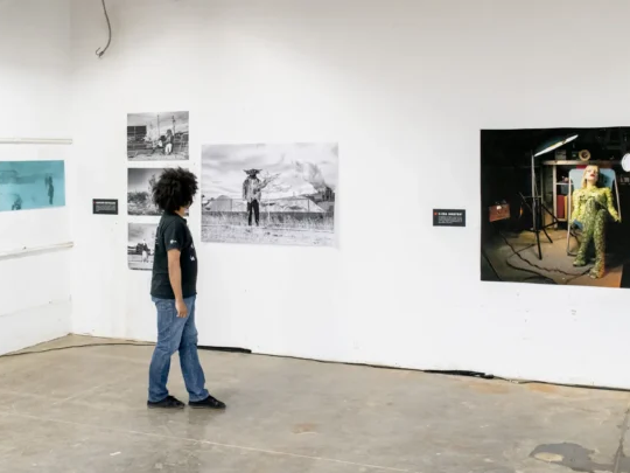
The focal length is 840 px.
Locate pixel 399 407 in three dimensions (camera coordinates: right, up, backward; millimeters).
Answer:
(574, -1156, -5680)

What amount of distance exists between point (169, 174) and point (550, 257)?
2.81 metres

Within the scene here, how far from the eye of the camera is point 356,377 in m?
6.43

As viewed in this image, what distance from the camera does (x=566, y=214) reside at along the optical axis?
607 centimetres

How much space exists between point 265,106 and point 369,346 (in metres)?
2.15

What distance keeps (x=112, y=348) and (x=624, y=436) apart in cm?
435

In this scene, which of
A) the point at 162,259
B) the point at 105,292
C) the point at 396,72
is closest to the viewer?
the point at 162,259

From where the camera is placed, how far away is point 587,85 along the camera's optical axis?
19.6ft

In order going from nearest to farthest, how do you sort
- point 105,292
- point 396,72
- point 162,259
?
point 162,259
point 396,72
point 105,292

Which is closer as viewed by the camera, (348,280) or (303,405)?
(303,405)

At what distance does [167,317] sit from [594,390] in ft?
10.1

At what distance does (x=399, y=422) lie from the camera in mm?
5360

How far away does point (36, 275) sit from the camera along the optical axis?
24.6ft

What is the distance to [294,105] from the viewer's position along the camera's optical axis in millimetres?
6876

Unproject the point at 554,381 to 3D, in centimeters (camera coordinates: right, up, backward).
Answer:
(178, -107, -619)

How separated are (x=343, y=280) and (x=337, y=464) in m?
2.36

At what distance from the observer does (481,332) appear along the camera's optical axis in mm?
6403

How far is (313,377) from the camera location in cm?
643

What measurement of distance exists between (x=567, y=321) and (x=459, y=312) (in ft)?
2.66

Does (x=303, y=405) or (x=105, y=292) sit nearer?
(x=303, y=405)

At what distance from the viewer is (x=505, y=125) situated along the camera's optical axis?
6.21 metres

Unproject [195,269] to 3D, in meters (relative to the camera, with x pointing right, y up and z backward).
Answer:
(-0.79, -0.22, -5.56)
